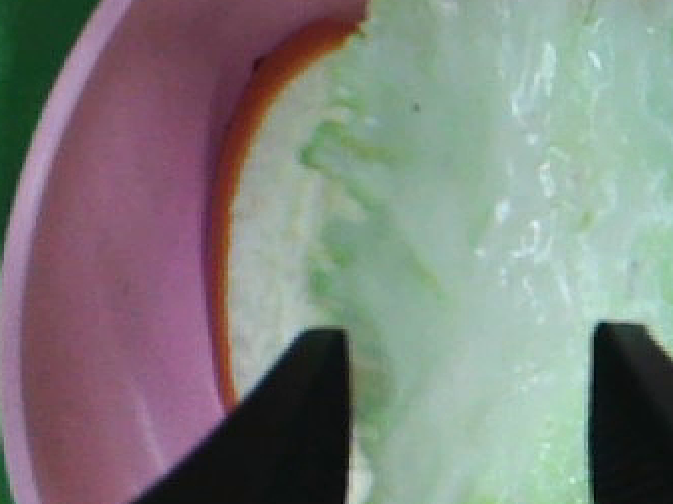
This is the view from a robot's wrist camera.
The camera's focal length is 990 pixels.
**Question:** Name the horizontal side of the lettuce, as seen in the picture, where the gripper is.
A. left
B. right
**Answer:** A

**Question:** Which vertical direction, in this photo, should the gripper move to put distance between itself and the lettuce?
A. down
B. up
**Answer:** A

